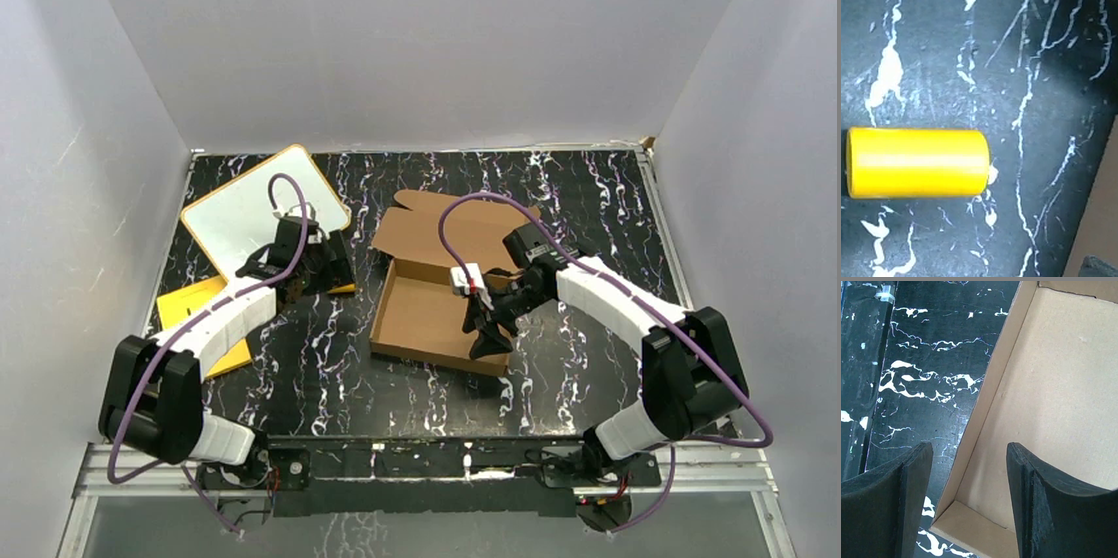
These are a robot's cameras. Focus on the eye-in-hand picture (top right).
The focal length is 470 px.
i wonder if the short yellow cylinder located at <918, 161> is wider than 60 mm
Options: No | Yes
No
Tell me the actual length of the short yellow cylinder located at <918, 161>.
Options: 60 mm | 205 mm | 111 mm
60 mm
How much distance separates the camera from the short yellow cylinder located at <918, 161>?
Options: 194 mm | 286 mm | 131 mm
194 mm
